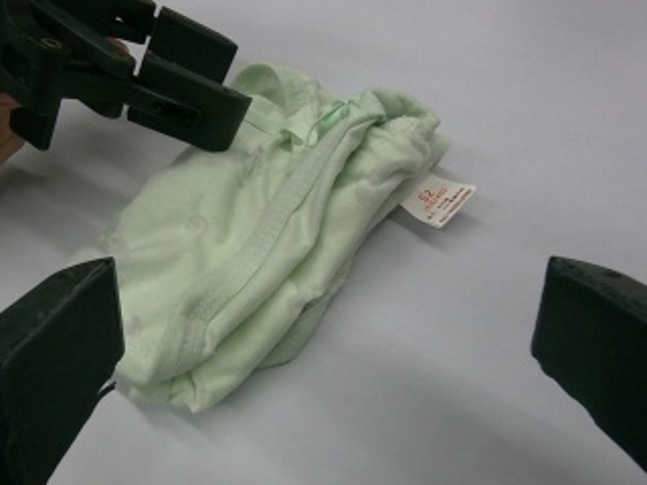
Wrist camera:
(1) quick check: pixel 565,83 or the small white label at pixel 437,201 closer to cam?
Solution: small white label at pixel 437,201
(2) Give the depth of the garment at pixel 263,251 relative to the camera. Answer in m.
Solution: 0.144
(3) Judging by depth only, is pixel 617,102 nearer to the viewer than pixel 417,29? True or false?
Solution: true
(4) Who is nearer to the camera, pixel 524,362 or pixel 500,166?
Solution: pixel 524,362
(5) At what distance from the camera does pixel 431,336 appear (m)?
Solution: 0.141
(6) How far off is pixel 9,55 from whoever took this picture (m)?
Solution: 0.135
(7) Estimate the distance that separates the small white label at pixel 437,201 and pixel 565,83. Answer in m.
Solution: 0.094
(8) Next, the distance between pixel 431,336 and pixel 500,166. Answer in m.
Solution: 0.080
